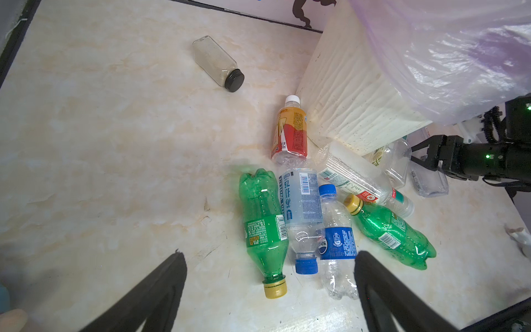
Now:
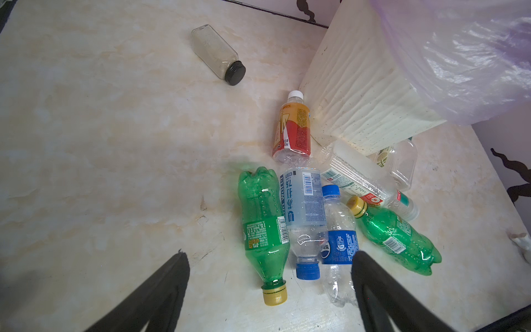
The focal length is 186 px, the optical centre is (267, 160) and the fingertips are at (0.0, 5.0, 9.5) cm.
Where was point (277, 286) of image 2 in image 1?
[277, 280]
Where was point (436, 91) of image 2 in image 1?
[418, 95]
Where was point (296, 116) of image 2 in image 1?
[292, 119]
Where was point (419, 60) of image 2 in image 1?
[401, 67]
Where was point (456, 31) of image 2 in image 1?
[430, 41]
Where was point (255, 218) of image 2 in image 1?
[256, 217]
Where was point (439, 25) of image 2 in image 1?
[416, 36]
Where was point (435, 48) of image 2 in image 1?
[414, 56]
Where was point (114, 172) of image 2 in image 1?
[123, 177]
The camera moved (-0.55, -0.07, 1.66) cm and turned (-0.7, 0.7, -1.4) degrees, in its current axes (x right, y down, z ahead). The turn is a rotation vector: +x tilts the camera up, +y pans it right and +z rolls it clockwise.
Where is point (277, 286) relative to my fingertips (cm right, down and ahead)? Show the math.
Same point in image 1: (277, 280)
Lens distortion: small
Corrected for the turn = (277, 280) rotated by (0.7, -0.7, 1.4) degrees = (272, 277)
Disparity in y = 277 - 286 = -9 px, too small to triangulate
Depth: about 22.5 cm
Right of the camera: about 1.2 cm
Down from the camera: about 14.4 cm
From the fingertips = (right, down, depth) - fingertips = (1.2, 14.4, 22.5) - (0.0, 5.0, 9.5) = (1.2, 9.4, 13.0) cm
Would closing now pinch that exact spot? no
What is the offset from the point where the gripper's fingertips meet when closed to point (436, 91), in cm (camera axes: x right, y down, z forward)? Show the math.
Same point in image 1: (418, 95)
Lens distortion: small
Corrected for the turn = (418, 95) rotated by (0.7, -0.7, 1.4) degrees = (416, 97)
Disparity in x = 416 - 436 = -20 px
Pixels from centre = 416 - 267 = 149 px
Depth = (focal length * move right - pixels from centre * move ahead) / disparity = (186 * (-0.55) - 149 * 1.66) / (-20) = (-102.3 - 247.34) / (-20) = -349.64 / (-20) = 17.5 cm
Right of the camera: about 16.0 cm
Down from the camera: about -6.0 cm
From the fingertips = (right, down, depth) - fingertips = (16.0, -6.0, 17.5) - (0.0, 5.0, 9.5) = (16.0, -11.0, 8.0) cm
Would closing now pinch that exact spot? no
